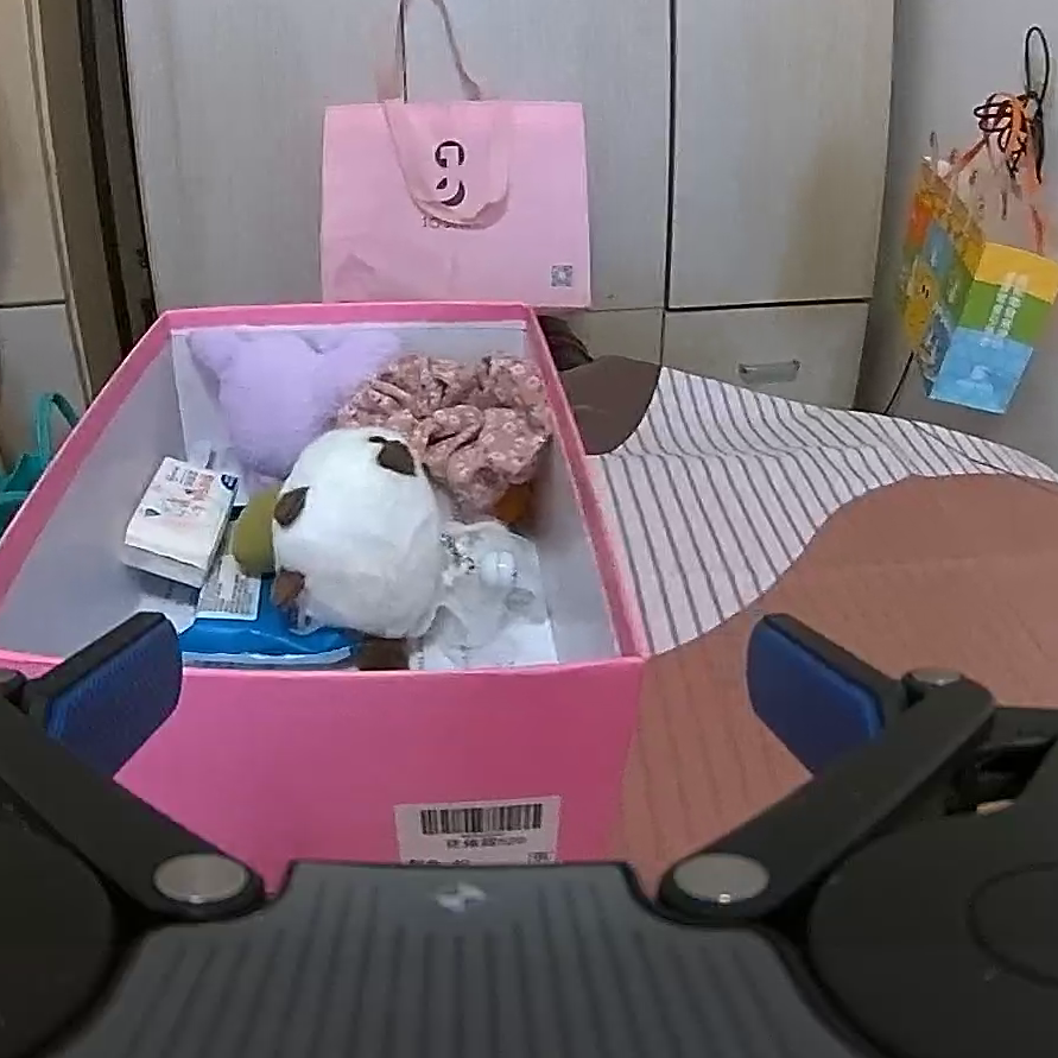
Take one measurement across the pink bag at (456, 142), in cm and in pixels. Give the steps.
Physical size ≈ 30.7 cm
Edges: (324, 139), (584, 146)
Apparent size = √((584 − 324)² + (146 − 139)²) = 260 px
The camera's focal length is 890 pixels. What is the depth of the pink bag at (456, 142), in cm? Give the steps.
Depth = focal length × physical size ÷ apparent size = 890 × 30.7 ÷ 260 = 105.1 cm
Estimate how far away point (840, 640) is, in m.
0.381
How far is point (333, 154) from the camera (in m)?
1.008
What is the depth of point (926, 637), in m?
0.376
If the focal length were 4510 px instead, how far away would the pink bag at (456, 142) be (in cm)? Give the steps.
Depth = focal length × physical size ÷ apparent size = 4510 × 30.7 ÷ 260 = 532.5 cm
